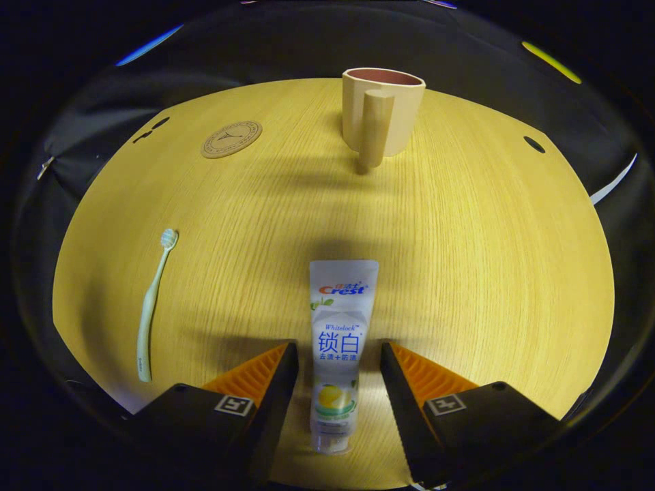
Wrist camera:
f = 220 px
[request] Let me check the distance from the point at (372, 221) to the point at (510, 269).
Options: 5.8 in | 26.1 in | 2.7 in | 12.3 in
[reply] 5.8 in
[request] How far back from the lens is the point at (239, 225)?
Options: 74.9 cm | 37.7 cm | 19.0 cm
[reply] 19.0 cm
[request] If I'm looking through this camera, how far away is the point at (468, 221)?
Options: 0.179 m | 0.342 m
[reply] 0.179 m
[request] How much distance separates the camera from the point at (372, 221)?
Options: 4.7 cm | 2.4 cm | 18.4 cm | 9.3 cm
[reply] 18.4 cm
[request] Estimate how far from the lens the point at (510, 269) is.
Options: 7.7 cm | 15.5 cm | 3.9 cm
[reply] 15.5 cm
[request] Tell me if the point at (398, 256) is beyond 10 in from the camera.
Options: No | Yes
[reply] No
